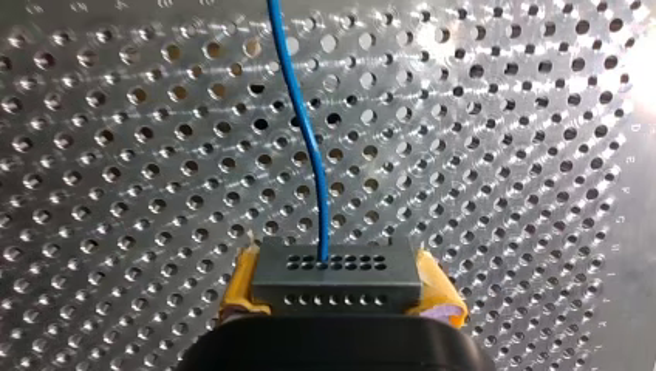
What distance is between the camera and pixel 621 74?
26.9cm

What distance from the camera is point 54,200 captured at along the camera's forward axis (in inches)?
9.87

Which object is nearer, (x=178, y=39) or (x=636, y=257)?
(x=178, y=39)

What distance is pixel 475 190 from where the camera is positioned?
280mm

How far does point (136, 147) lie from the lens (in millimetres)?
246

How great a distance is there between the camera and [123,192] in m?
0.25

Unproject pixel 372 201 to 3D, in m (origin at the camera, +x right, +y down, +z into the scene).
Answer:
(0.025, 0.002, 0.274)

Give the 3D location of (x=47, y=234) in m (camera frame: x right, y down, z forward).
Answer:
(-0.154, 0.019, 0.255)

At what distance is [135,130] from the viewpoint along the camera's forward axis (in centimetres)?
24.4

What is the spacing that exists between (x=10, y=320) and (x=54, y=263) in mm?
47

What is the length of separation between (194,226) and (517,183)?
194mm

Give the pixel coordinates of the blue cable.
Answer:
[304, 124]

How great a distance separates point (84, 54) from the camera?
23.0 cm

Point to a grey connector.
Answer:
(338, 272)

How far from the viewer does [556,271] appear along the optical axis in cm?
30.7

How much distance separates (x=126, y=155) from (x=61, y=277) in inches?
3.26

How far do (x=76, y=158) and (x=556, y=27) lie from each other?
0.873 feet

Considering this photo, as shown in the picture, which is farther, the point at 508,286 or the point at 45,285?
the point at 508,286

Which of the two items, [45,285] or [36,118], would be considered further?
[45,285]
